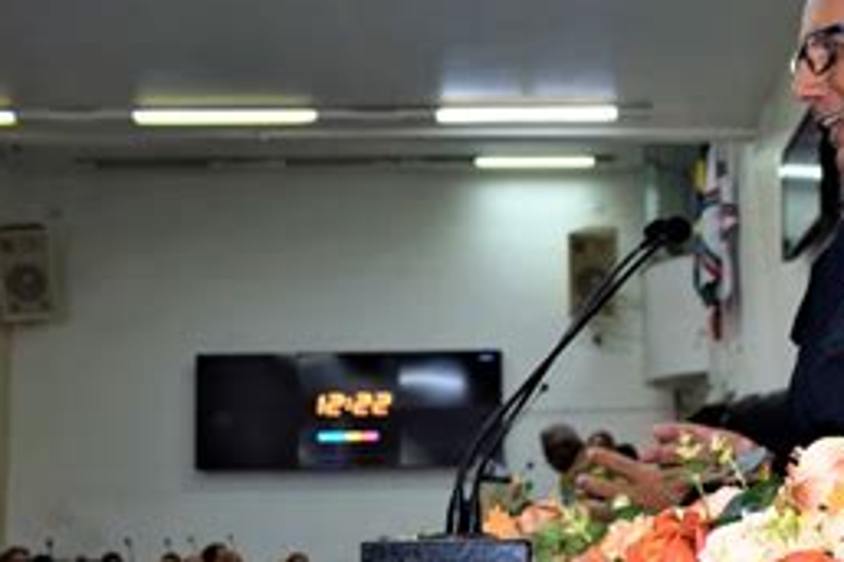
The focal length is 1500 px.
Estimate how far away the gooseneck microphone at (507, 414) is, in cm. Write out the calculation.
Edge pixels: (673, 214), (445, 529)
Actual size parallel to the image plane: about 34.8 cm
Apparent size = sqrt((673 - 445)^2 + (529 - 214)^2) = 389 px
Distance = focal length * actual size / apparent size = 1500 * 34.8 / 389 = 134.2 cm
